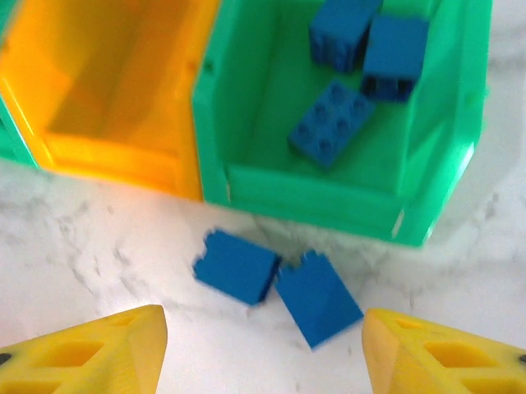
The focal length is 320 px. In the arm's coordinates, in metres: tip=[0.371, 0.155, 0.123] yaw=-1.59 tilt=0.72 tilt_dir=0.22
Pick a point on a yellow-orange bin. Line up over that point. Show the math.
Yellow-orange bin: pixel (107, 82)
Going straight down, the gripper lands at: (295, 308)
Error right in the picture ≈ -0.141 m
Error up in the picture ≈ 0.160 m
Picture right, in the arm's axes = (cos(yaw), sin(yaw)) = (cos(-1.59), sin(-1.59)) = (-0.019, -1.000)
Picture up, in the arm's axes = (-sin(yaw), cos(yaw)) = (1.000, -0.019)
Move = error right * picture right + error up * picture up = -0.141 * (-0.019, -1.000) + 0.160 * (1.000, -0.019) = (0.163, 0.138) m
New position = tip + move = (0.371, 0.155) + (0.163, 0.138) = (0.534, 0.293) m
Length of the move = sqrt(0.163^2 + 0.138^2) = 0.214 m
Lined up already (within 0.02 m)? 0.214 >= 0.02, so no
